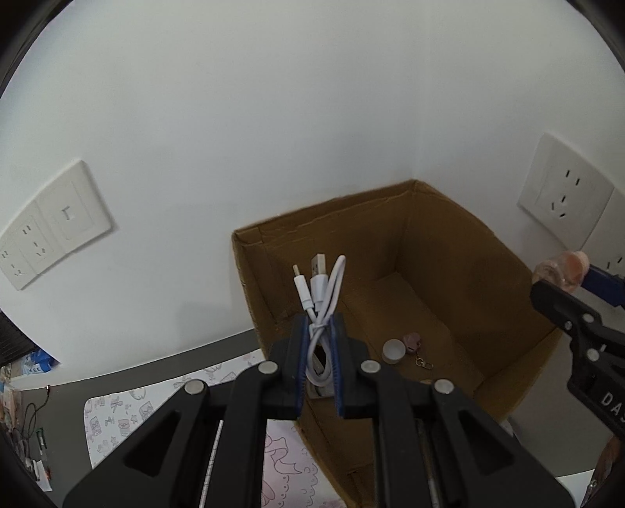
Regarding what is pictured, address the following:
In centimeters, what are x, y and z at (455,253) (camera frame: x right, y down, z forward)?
(19.3, -0.7, 29.9)

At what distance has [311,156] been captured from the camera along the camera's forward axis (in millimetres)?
245

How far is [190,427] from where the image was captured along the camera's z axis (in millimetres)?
46

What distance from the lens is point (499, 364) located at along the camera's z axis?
0.256m

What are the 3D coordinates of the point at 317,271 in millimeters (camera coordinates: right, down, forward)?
(-1, 8, 147)

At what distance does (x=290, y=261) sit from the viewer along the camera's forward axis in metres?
0.328

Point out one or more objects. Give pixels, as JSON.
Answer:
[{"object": "coiled white cable", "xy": [321, 297]}]

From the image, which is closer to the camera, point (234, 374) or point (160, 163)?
point (160, 163)

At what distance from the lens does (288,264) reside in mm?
331

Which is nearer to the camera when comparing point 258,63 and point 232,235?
point 258,63

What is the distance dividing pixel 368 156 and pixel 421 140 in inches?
3.54

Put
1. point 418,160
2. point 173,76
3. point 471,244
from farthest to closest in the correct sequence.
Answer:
point 418,160 > point 471,244 > point 173,76

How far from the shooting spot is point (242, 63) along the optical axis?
0.490 feet

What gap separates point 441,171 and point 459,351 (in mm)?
287

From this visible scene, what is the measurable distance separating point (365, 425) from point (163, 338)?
352mm

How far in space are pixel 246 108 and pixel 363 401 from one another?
0.231 metres

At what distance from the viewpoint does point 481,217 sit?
24.2 cm

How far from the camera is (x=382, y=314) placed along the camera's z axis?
40.1 cm
